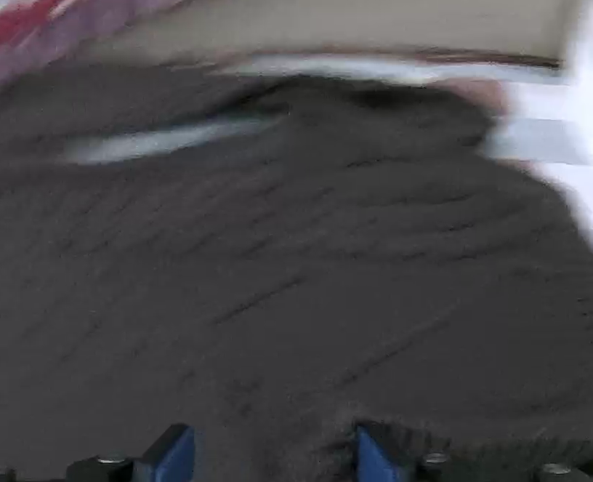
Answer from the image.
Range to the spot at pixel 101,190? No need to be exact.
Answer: around 13 inches
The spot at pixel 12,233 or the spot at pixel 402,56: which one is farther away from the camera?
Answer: the spot at pixel 402,56
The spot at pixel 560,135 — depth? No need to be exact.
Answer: around 14 inches
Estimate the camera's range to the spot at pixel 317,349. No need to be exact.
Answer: around 9 inches
